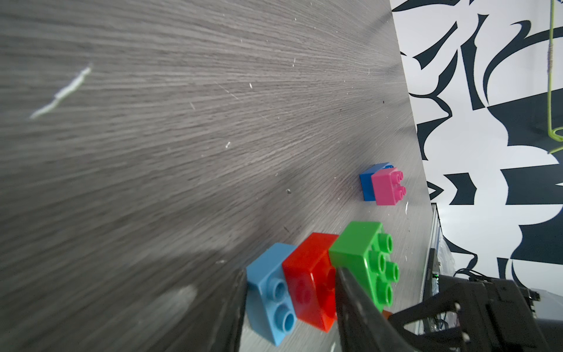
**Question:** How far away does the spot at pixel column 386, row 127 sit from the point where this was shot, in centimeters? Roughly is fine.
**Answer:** Around 33 cm

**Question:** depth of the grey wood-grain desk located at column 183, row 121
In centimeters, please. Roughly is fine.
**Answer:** Around 9 cm

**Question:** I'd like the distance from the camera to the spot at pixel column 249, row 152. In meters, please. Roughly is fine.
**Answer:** Around 0.11 m

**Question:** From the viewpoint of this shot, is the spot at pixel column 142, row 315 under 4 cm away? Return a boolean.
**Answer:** False

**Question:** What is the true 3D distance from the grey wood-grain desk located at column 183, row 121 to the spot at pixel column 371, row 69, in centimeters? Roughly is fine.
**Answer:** Around 31 cm

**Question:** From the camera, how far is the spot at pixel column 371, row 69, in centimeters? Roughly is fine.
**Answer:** Around 31 cm

